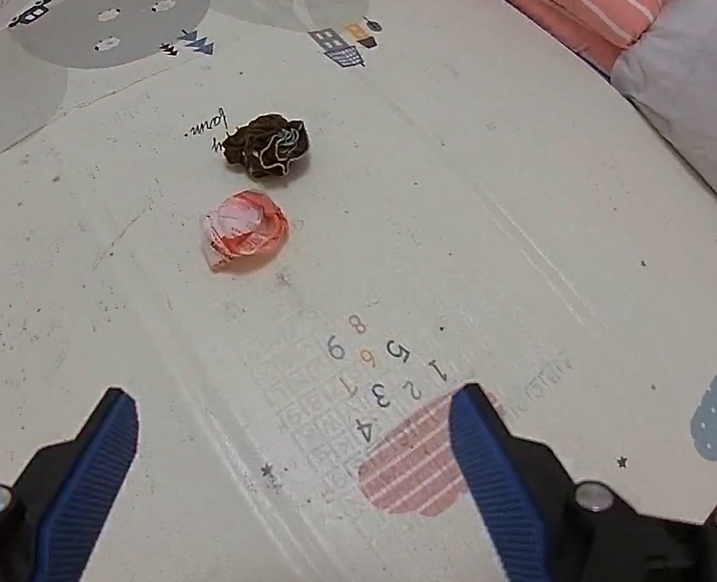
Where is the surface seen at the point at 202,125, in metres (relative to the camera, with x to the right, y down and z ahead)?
(-0.200, -0.216, 0.630)

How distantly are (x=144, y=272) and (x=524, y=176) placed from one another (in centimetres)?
48.6

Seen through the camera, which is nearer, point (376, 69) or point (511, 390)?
point (511, 390)

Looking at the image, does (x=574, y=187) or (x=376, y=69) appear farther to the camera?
(x=376, y=69)

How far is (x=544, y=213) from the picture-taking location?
626 millimetres

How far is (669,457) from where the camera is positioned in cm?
49.5

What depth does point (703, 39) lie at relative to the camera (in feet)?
1.905

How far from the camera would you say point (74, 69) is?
668 millimetres

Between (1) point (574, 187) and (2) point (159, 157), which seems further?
(1) point (574, 187)

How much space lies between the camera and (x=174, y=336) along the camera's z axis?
50.7cm

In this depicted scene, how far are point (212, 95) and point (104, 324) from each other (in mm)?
348

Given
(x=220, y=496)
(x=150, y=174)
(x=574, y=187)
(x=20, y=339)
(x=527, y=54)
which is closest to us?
(x=220, y=496)

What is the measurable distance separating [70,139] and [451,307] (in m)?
0.534

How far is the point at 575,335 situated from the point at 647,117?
17.90 inches

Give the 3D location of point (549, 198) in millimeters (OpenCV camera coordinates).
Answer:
(252, -116, 639)

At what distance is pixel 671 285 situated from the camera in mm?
600

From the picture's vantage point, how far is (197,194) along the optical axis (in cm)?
58.7

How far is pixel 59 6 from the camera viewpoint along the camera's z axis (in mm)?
765

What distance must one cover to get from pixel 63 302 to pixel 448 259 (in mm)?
436

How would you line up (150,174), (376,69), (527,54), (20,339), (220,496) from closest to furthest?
(220,496) → (20,339) → (150,174) → (376,69) → (527,54)

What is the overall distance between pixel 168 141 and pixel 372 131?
0.871 feet

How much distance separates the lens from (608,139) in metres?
0.708

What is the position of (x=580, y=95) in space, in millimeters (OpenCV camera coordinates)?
(369, -308, 746)
